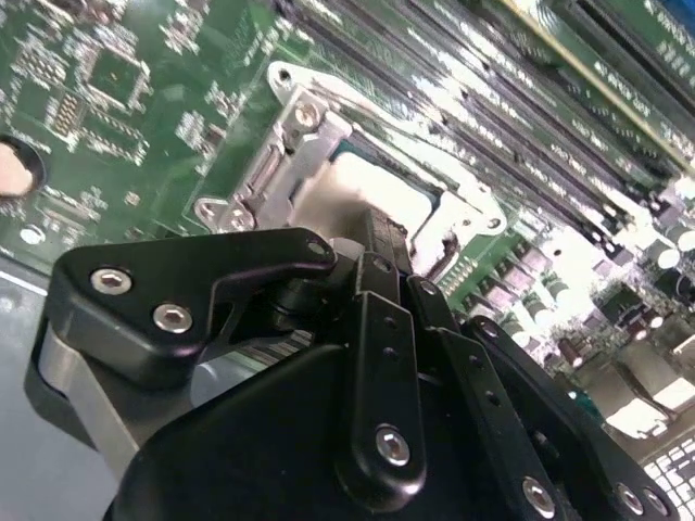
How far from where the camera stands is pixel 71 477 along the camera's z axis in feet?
0.830

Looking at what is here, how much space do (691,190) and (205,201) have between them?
6.73 inches

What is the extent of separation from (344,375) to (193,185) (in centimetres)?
10.7

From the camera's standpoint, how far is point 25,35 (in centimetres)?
13.3

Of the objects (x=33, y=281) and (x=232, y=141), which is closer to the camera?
(x=232, y=141)

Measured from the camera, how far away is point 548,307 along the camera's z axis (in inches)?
7.26

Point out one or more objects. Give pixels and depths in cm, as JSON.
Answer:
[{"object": "cpu", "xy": [364, 193], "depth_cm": 15.3}]

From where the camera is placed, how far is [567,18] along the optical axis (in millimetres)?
131

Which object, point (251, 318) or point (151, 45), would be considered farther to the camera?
point (151, 45)

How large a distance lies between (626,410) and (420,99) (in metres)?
0.157

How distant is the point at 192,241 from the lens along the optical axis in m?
0.094

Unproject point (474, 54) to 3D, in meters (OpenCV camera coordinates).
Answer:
(0.041, -0.065, 0.137)

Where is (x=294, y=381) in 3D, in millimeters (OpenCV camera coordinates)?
(-9, 22, 78)

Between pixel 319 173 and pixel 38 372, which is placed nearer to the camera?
pixel 38 372

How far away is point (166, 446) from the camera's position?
0.187 feet

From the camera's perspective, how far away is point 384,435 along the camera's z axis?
0.066 meters

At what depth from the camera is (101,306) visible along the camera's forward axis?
2.70 inches
